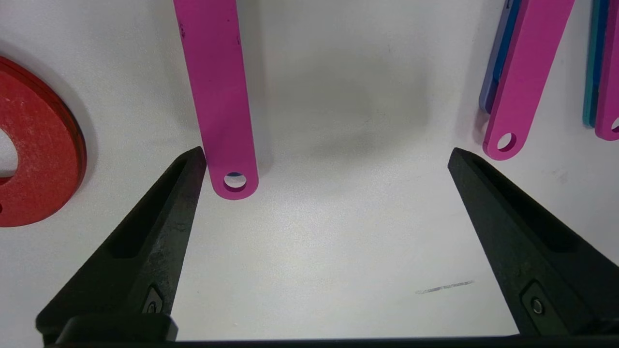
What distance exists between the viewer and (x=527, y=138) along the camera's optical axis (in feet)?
0.520

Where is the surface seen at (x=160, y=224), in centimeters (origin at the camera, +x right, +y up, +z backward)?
(-3.9, -1.4, -8.2)

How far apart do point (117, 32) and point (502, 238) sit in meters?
0.142

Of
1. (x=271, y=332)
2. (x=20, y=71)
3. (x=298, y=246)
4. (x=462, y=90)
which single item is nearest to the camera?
(x=20, y=71)

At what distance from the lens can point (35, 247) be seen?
143mm

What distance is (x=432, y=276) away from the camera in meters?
0.195

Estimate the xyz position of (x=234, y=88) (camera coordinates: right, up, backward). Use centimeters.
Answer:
(-2.6, 3.1, -11.4)

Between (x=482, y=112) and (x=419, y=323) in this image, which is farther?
(x=419, y=323)

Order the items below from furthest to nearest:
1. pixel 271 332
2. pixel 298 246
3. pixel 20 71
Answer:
pixel 271 332
pixel 298 246
pixel 20 71

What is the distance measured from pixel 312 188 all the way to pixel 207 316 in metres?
0.101

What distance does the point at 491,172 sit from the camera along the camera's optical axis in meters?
0.101

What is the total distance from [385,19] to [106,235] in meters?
0.156

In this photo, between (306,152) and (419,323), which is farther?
(419,323)

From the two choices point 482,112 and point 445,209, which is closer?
point 482,112

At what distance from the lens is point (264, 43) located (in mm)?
119

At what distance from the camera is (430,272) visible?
19.3 cm

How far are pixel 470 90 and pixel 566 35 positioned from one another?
4.7 cm

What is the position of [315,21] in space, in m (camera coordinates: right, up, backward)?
(0.003, 0.057, -0.118)

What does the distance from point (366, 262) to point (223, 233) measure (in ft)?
0.272

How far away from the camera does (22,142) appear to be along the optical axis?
0.114 meters

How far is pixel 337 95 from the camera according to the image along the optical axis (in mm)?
133

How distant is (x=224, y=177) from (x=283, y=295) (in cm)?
8.9

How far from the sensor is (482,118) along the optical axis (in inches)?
5.84
